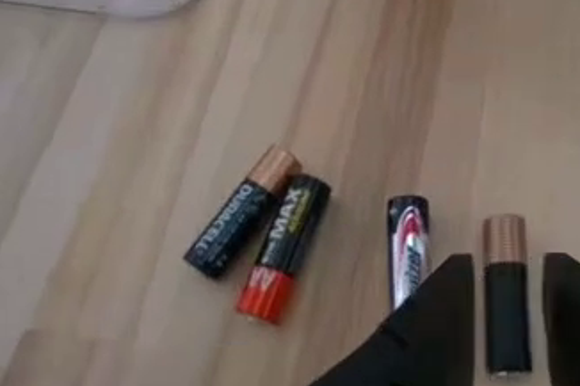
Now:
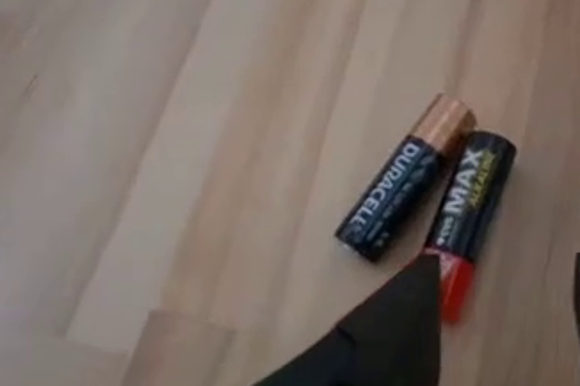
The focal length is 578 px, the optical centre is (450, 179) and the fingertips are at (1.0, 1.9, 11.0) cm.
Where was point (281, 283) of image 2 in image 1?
[140, 301]
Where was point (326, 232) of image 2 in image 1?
[178, 256]
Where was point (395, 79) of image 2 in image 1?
[241, 131]
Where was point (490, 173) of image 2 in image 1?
[306, 206]
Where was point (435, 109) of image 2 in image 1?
[267, 157]
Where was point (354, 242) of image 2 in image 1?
[198, 264]
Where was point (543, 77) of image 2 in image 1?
[359, 130]
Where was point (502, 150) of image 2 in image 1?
[317, 188]
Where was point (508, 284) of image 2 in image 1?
[322, 292]
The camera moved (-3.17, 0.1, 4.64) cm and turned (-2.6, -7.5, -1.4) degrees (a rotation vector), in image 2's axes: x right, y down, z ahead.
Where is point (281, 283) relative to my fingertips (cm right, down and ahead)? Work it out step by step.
In image 1: (140, 301)
Lens distortion: small
Corrected for the turn = (140, 301) rotated by (2.6, 7.5, 1.4) degrees = (231, 261)
Parallax in x = 231 - 281 = -50 px
Pixels from centre = 231 - 450 = -219 px
Depth = (focal length * move right - pixels from centre * move ahead) / parallax = (578 * (-3.17) - (-219) * 4.64) / (-50) = (-1832.26 - (-1016.16)) / (-50) = -816.1 / (-50) = 16.3 cm
Right of the camera = (x - centre x) * depth / focal length = (281 - 450) * 16.3 / 578 = -4.8 cm
Down from the camera = (y - centre y) * depth / focal length = (283 - 179) * 16.3 / 578 = 2.9 cm
From the fingertips = (right, down, depth) - fingertips = (-4.8, 2.9, 16.3) - (1.0, 1.9, 11.0) = (-5.8, 1.0, 5.3) cm
Between the fingers? no
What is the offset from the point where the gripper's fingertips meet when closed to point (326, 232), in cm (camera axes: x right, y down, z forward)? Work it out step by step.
In image 1: (178, 256)
Lens distortion: small
Corrected for the turn = (178, 256) rotated by (2.6, 7.5, 1.4) degrees = (265, 221)
Parallax in x = 265 - 326 = -61 px
Pixels from centre = 265 - 450 = -185 px
Depth = (focal length * move right - pixels from centre * move ahead) / parallax = (578 * (-3.17) - (-185) * 4.64) / (-61) = (-1832.26 - (-858.4)) / (-61) = -973.86 / (-61) = 16.0 cm
Right of the camera = (x - centre x) * depth / focal length = (326 - 450) * 16.0 / 578 = -3.4 cm
Down from the camera = (y - centre y) * depth / focal length = (232 - 179) * 16.0 / 578 = 1.5 cm
From the fingertips = (right, down, depth) - fingertips = (-3.4, 1.5, 16.0) - (1.0, 1.9, 11.0) = (-4.4, -0.4, 5.0) cm
Between the fingers? no
